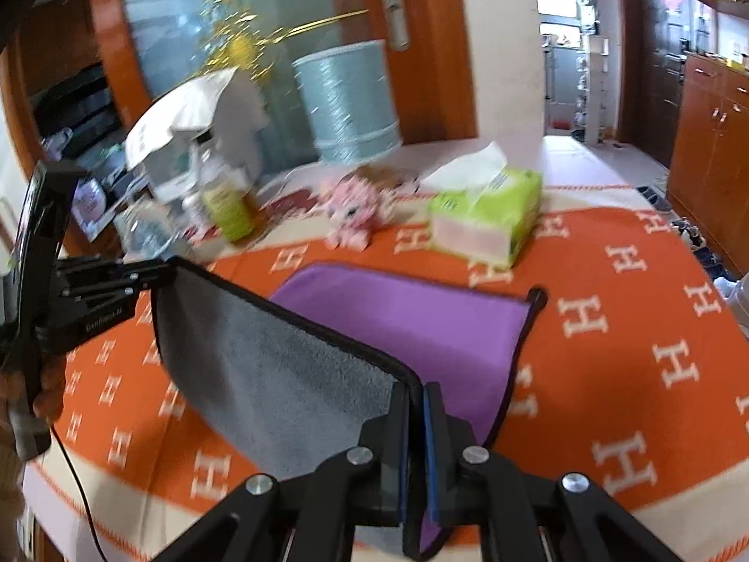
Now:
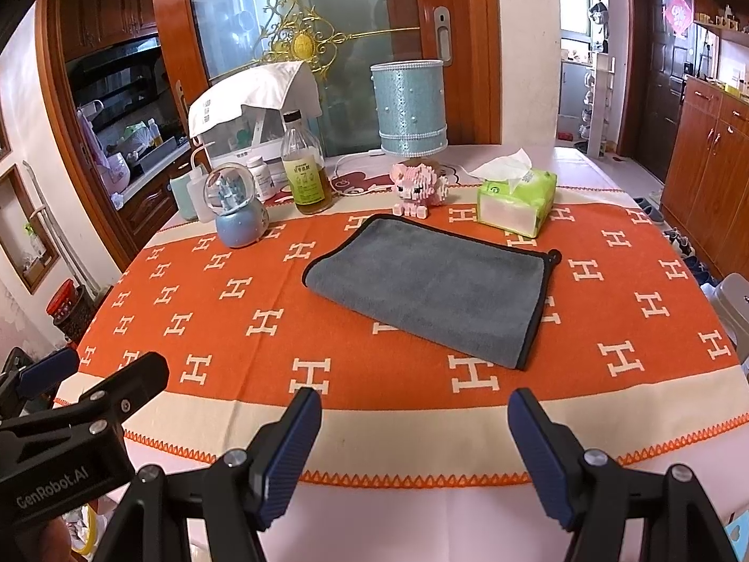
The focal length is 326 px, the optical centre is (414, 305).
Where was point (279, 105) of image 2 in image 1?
[207, 123]
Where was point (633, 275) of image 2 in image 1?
[650, 316]
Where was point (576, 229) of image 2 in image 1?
[570, 249]
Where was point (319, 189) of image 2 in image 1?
[245, 220]
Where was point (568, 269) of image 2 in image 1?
[556, 318]
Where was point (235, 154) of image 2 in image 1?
[175, 182]
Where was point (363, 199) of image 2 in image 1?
[300, 225]
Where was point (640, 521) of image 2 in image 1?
out of view
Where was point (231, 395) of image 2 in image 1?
[145, 486]
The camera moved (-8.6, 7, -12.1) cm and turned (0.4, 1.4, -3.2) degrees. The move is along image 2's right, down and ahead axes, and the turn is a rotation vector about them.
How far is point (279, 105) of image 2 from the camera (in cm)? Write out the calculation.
Match in image 1: (207, 123)
Lens distortion: too large to triangulate
Depth ≈ 54.7 cm
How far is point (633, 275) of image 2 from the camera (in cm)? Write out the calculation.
Match in image 1: (650, 316)
Lens distortion: too large to triangulate
Depth ≈ 39.5 cm
